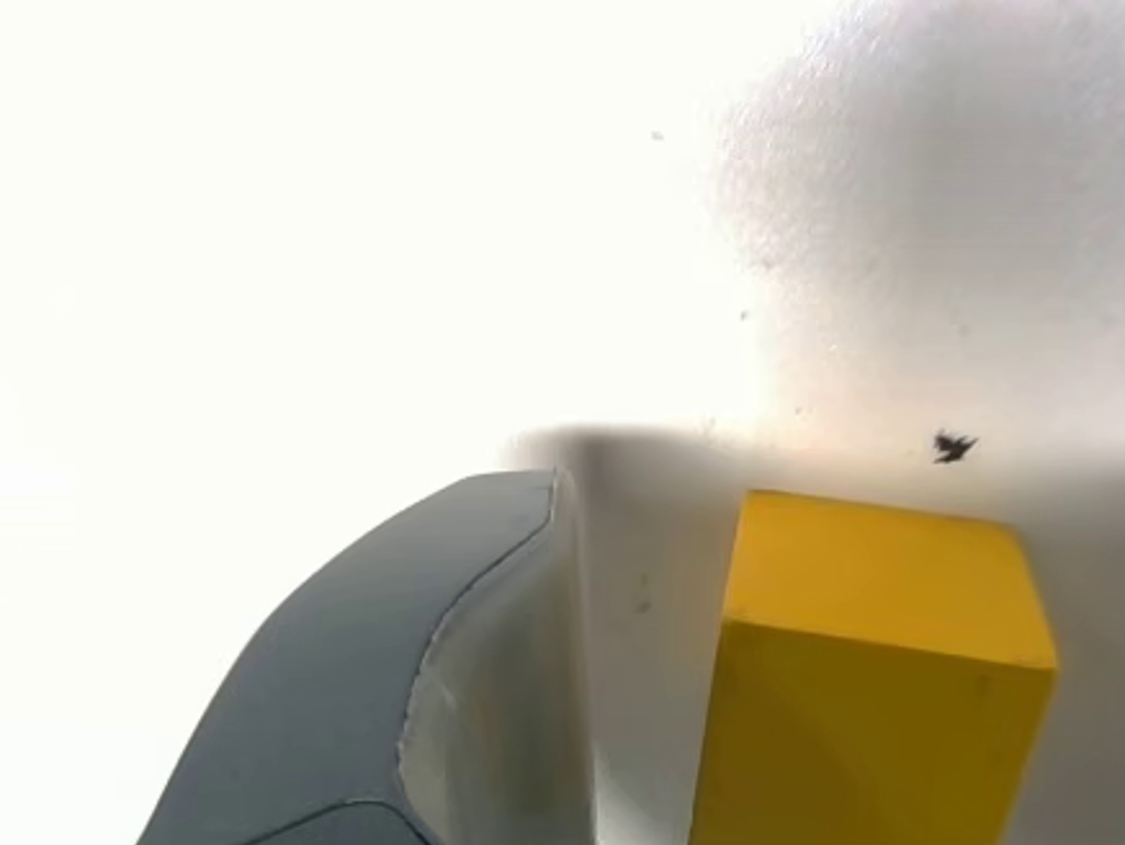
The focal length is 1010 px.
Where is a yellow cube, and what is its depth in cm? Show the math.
Pixel: (871, 702)
Endpoints: (714, 675), (1043, 725)
Apparent size = √((1043 − 714)² + (725 − 675)²) = 333 px
Real size ≈ 4.0 cm
Depth = focal length × real size ÷ apparent size = 1010 × 4.0 ÷ 333 = 12.1 cm
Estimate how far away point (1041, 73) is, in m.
0.123
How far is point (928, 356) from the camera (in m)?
0.142
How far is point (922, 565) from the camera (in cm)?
13.7
